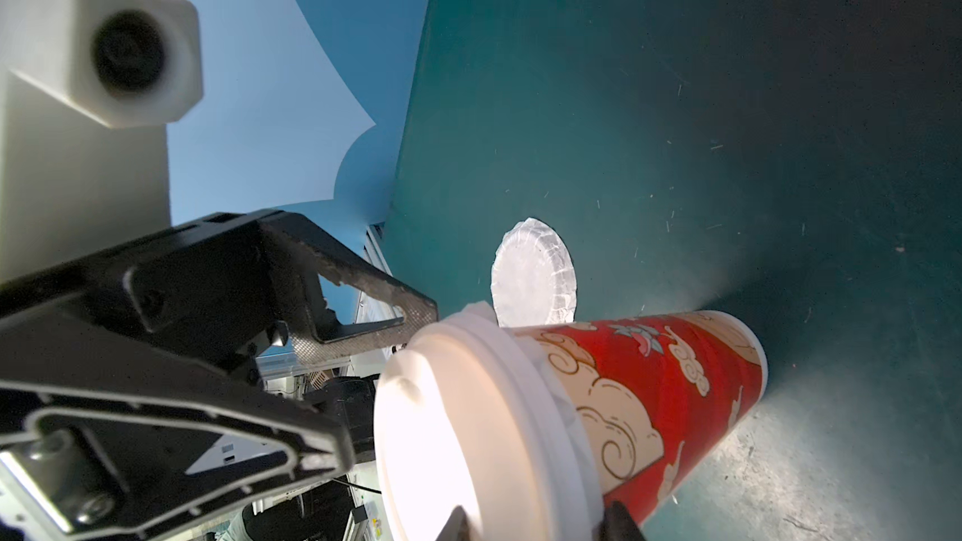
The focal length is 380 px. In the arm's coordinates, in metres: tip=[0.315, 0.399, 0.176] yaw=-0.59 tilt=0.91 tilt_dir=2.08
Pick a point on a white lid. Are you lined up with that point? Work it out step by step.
White lid: pixel (475, 445)
Going straight down, the gripper lands at: (746, 408)
Offset right in the picture ≈ -0.001 m
Offset up in the picture ≈ 0.026 m, after correcting for the viewing angle (in raw pixels, the point is below the landing spot)
Picture right, in the arm's axes = (cos(yaw), sin(yaw)) = (cos(-0.59), sin(-0.59)) = (0.831, -0.556)
Picture up, in the arm's axes = (-sin(yaw), cos(yaw)) = (0.556, 0.831)
Move = offset right · picture right + offset up · picture up = -0.001 · (0.831, -0.556) + 0.026 · (0.556, 0.831) = (0.014, 0.022) m
Goal = tip + move = (0.315, 0.399) + (0.014, 0.022) = (0.329, 0.421) m
Length of the move = √(0.014² + 0.022²) = 0.026 m
Lined up (within 0.02 m)? 0.026 ≥ 0.02, so no
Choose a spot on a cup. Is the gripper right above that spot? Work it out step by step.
Cup: pixel (531, 424)
Going straight down, the gripper lands at: (746, 408)
Offset right in the picture ≈ 0.007 m, after correcting for the viewing angle (in raw pixels, the point is left of the landing spot)
Offset up in the picture ≈ 0.030 m, after correcting for the viewing angle (in raw pixels, the point is below the landing spot)
Picture right, in the arm's axes = (cos(yaw), sin(yaw)) = (cos(-0.59), sin(-0.59)) = (0.831, -0.556)
Picture up, in the arm's axes = (-sin(yaw), cos(yaw)) = (0.556, 0.831)
Move = offset right · picture right + offset up · picture up = 0.007 · (0.831, -0.556) + 0.030 · (0.556, 0.831) = (0.022, 0.021) m
Goal = tip + move = (0.315, 0.399) + (0.022, 0.021) = (0.337, 0.420) m
Length of the move = √(0.022² + 0.021²) = 0.030 m
Lined up (within 0.02 m)? 0.030 ≥ 0.02, so no
